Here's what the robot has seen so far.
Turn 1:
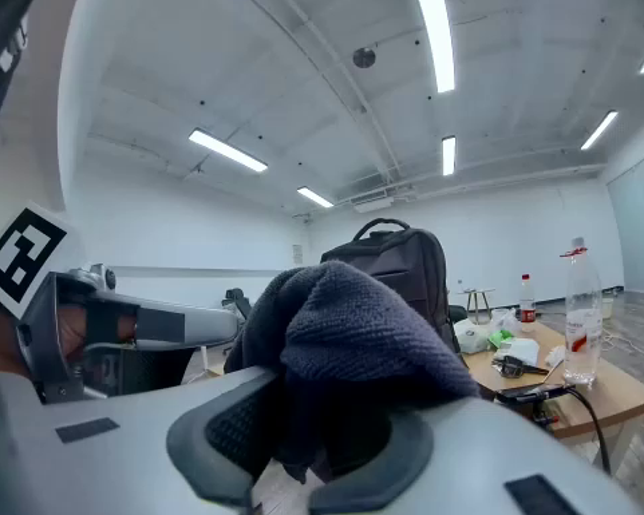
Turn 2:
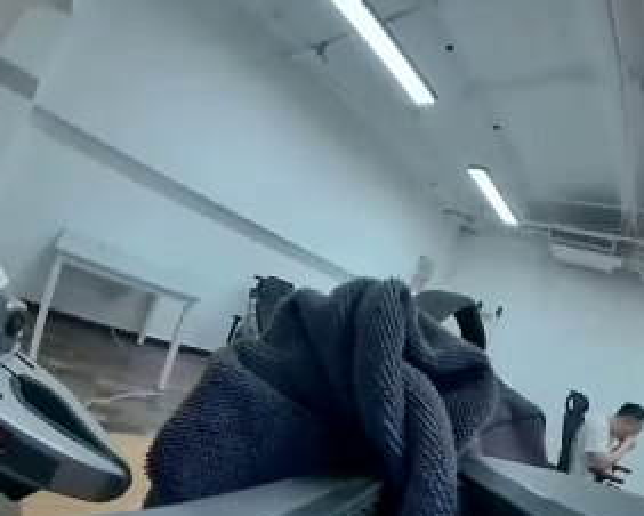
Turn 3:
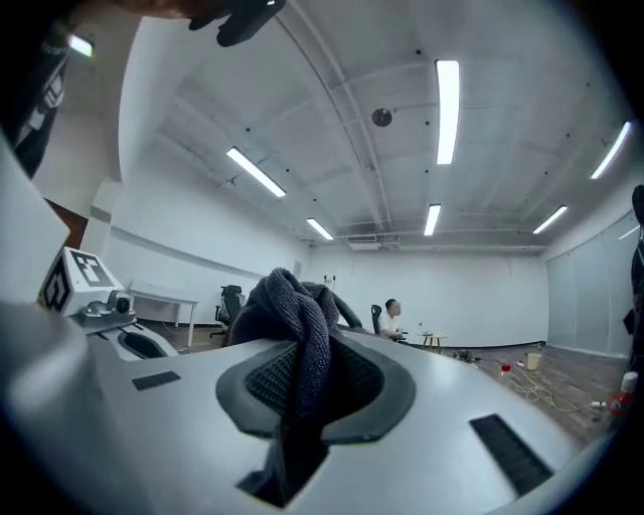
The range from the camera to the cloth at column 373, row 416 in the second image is 9 centimetres.
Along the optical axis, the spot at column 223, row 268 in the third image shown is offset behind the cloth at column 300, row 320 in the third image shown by 307 centimetres.
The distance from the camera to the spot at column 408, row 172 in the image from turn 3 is 258 centimetres.
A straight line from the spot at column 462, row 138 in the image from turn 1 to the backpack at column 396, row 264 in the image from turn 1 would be 489 centimetres long.
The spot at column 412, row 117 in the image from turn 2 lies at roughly 369 centimetres from the camera.
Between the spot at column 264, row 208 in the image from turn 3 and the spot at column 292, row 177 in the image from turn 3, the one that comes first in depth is the spot at column 292, row 177 in the image from turn 3.
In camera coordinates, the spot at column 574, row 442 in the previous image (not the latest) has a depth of 164 centimetres.
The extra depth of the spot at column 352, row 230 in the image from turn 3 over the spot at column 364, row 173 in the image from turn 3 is 221 centimetres.
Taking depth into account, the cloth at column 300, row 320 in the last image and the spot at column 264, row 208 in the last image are 435 centimetres apart.
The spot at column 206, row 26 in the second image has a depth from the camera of 301 centimetres.
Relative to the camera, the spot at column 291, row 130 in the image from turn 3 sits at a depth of 200 centimetres.
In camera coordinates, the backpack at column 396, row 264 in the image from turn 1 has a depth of 41 centimetres.
